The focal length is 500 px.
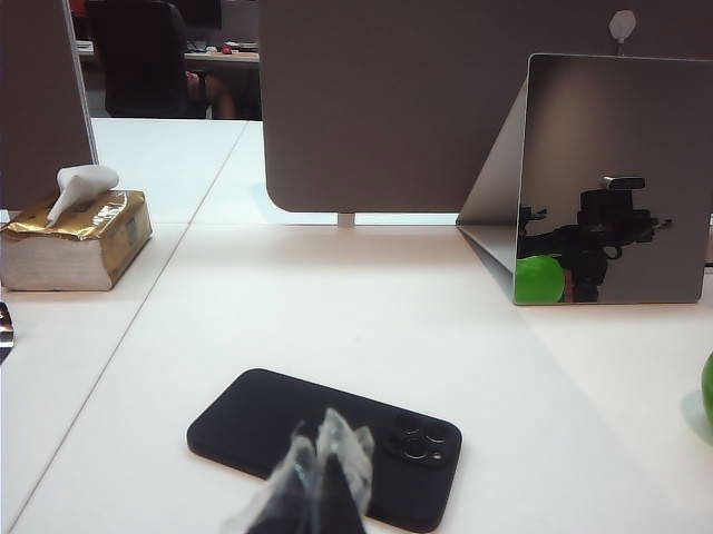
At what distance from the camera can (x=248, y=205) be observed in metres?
0.730

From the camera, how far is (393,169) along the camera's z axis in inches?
24.97

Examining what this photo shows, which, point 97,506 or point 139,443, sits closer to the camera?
point 97,506

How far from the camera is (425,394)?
14.55 inches

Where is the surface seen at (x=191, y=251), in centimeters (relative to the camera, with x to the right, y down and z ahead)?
(-20.0, -1.9, 57.8)

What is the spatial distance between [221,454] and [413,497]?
0.116 metres

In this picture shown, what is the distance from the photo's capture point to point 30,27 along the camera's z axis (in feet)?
1.719

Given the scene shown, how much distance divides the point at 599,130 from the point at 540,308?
17.5 cm

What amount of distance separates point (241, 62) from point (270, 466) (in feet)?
11.671

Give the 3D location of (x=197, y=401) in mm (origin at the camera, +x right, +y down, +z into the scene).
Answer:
(-118, 93, 355)

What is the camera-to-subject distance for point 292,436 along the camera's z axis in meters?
0.314

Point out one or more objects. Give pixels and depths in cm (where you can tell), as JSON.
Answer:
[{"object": "apple", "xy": [707, 391]}, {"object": "black phone", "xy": [257, 428], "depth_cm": 31.9}]

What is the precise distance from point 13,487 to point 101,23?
9.297ft

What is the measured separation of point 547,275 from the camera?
493mm

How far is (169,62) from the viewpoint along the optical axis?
2.655 m

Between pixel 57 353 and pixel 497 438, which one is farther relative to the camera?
pixel 57 353

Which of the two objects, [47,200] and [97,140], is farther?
[97,140]

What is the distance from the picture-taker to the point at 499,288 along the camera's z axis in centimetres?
52.6
